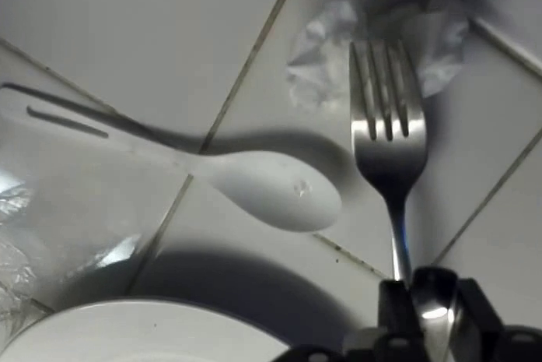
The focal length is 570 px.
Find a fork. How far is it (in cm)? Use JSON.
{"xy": [385, 95], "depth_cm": 20.1}
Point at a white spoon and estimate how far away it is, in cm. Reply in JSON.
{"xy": [267, 181], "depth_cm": 23.6}
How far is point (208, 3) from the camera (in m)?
0.22
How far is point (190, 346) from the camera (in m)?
0.27
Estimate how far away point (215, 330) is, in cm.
25.5
